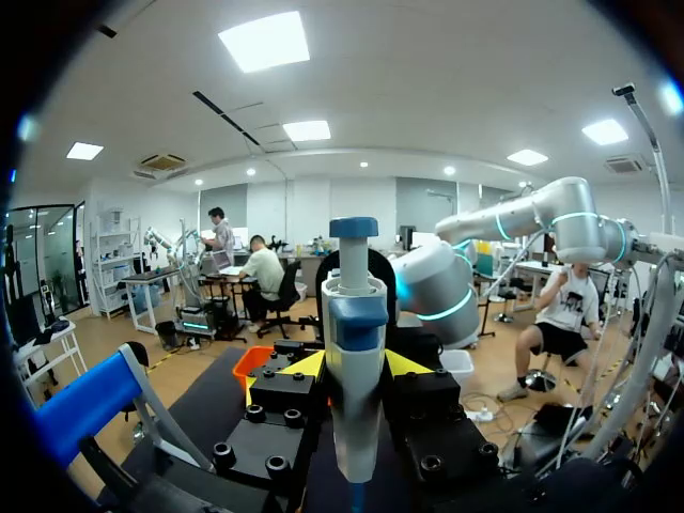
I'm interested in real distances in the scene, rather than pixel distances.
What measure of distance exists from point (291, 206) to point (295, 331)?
358.7cm

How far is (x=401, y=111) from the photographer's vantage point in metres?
2.218

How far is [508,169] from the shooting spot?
353.0cm

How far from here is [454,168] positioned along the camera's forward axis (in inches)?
158.72

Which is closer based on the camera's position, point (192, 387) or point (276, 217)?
point (192, 387)

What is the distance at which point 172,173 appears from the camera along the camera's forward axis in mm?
3278

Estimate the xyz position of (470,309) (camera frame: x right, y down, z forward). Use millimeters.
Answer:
(185, 67, 318)

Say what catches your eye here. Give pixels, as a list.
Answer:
- pipette (353,354)

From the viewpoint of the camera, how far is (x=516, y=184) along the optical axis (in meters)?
4.375

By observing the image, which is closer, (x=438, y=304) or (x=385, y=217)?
(x=438, y=304)

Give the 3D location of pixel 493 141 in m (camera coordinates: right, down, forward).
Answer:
(2.149, -1.917, 2.589)

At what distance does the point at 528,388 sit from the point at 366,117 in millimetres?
3368

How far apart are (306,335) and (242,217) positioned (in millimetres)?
4120

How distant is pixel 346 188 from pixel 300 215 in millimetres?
1261

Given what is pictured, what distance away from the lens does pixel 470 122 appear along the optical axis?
2196 millimetres

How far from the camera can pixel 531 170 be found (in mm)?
3388

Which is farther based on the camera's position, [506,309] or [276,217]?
[276,217]

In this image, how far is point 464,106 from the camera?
6.075 feet
